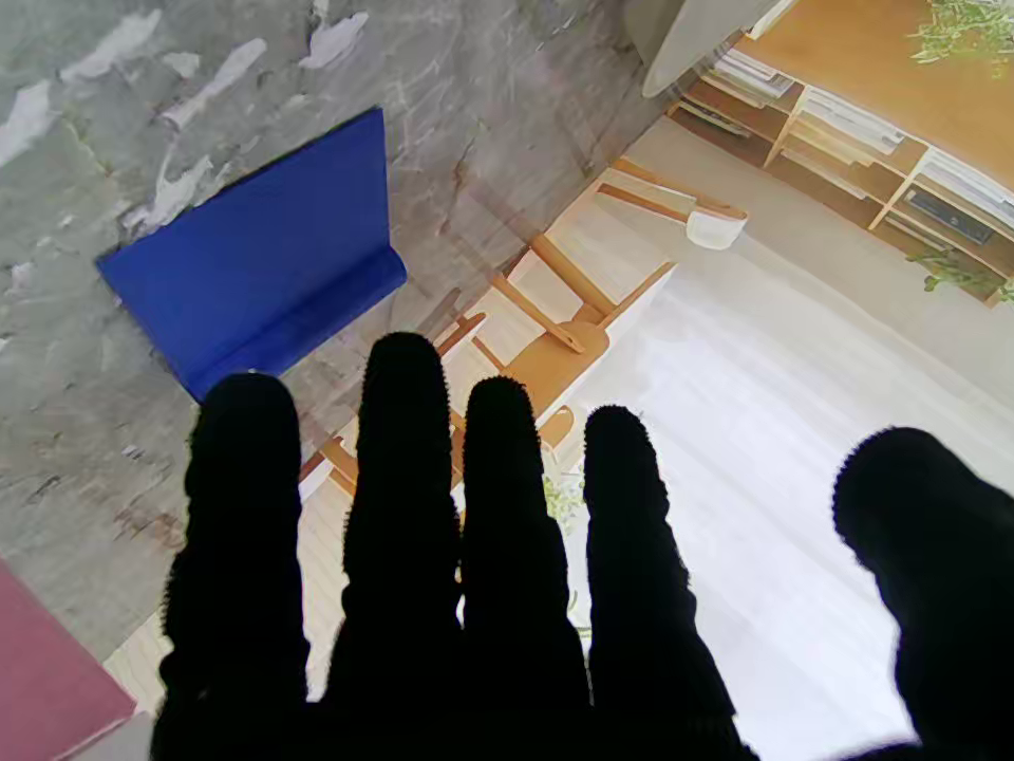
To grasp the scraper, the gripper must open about 4.4in.
